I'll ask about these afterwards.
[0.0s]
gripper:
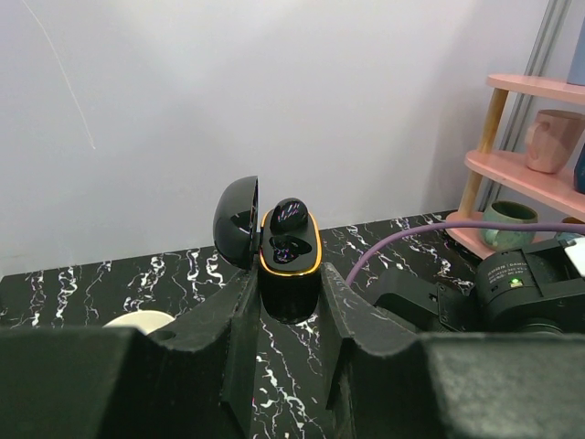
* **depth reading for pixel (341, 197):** 84.1 centimeters
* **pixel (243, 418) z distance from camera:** 9.1 centimeters
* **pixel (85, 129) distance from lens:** 58.7 centimeters
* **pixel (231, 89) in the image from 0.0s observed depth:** 63.7 centimeters
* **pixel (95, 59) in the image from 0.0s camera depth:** 54.5 centimeters
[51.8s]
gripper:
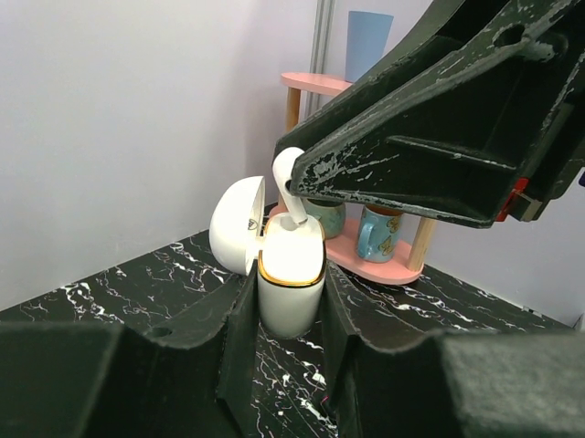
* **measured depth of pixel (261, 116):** 85.9 centimeters
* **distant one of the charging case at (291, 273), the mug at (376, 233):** the mug
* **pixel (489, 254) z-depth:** 79.3 centimeters
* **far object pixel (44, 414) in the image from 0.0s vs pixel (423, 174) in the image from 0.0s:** pixel (423, 174) in the image from 0.0s
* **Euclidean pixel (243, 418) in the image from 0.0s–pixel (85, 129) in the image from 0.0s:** 63.2 centimeters
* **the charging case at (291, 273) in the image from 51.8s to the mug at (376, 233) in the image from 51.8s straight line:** 61.5 centimeters
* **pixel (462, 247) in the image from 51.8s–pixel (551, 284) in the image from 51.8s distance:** 18.3 centimeters
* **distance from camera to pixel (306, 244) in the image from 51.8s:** 12.4 centimeters
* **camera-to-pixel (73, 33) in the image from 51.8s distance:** 50.3 centimeters
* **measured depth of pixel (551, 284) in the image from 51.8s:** 73.7 centimeters
